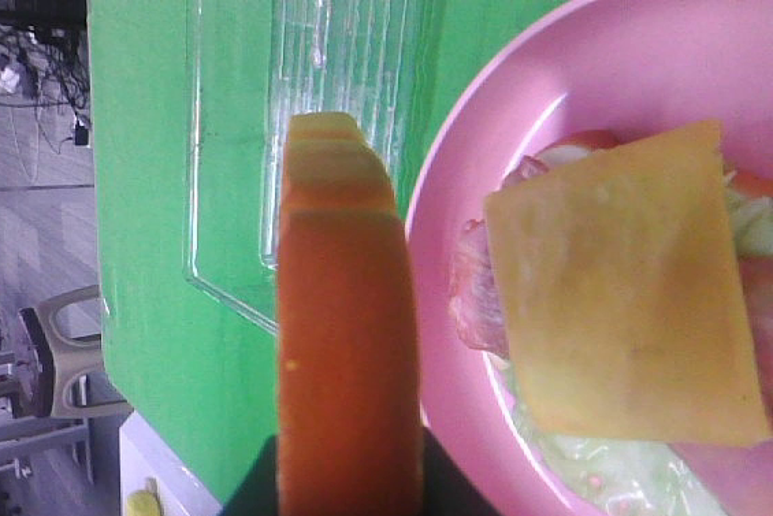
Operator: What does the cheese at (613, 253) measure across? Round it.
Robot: 7 cm
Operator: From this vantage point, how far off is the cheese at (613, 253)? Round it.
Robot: 19 cm
